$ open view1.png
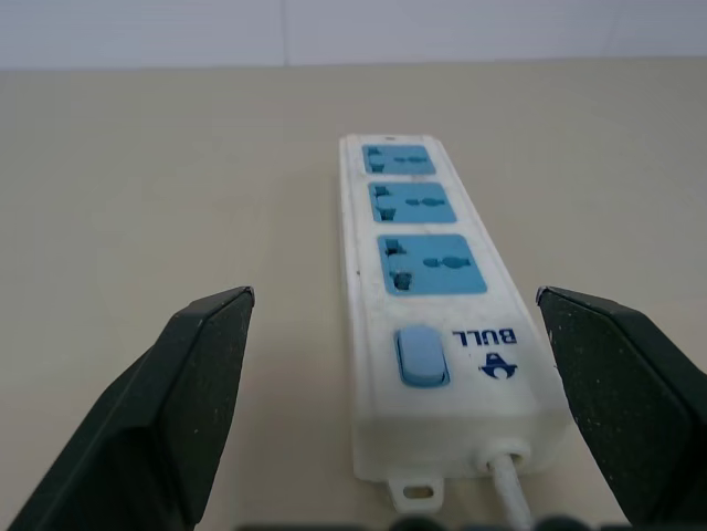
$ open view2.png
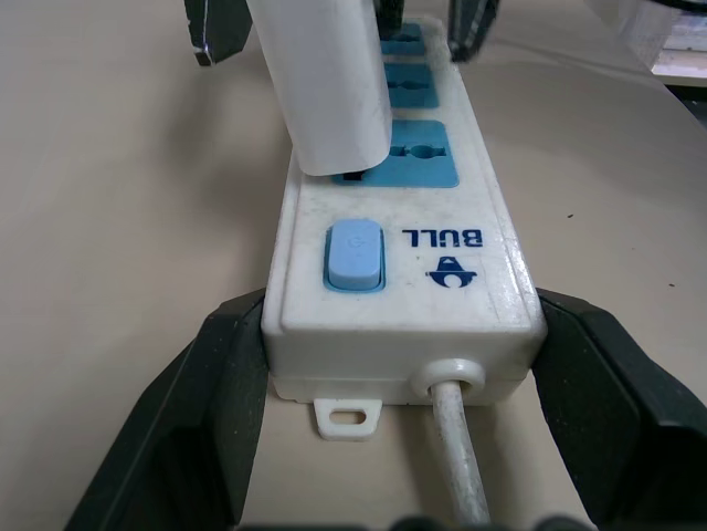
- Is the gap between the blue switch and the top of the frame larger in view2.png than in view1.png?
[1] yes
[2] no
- [2]
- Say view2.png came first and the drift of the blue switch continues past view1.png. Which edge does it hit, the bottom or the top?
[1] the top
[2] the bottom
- [2]
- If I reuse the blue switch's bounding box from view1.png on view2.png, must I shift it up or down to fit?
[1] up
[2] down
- [1]
